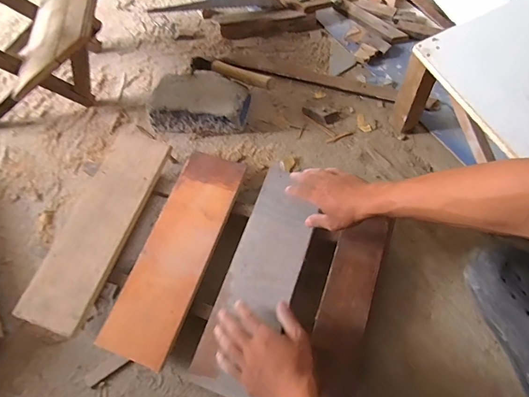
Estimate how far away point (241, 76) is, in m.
0.776
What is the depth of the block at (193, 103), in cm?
81.2
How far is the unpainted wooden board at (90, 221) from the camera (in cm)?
67.1
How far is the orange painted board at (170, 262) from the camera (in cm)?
63.7
